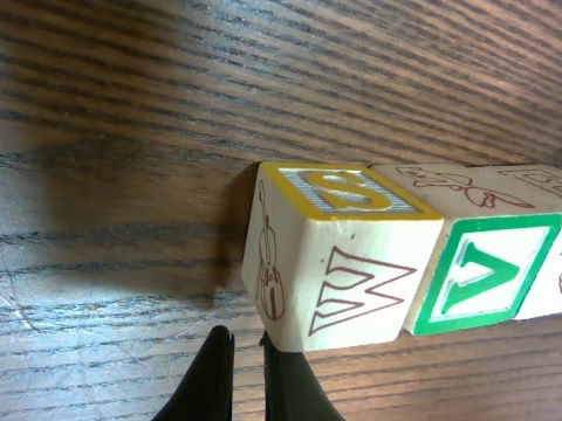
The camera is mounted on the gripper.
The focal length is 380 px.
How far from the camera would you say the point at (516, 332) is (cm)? 16.2 cm
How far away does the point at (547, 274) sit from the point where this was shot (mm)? 92 mm
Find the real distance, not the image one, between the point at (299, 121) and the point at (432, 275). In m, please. 0.043 m
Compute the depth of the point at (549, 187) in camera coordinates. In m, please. 0.100 m
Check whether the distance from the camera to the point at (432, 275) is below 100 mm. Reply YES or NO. YES
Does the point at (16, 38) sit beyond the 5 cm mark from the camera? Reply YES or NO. YES
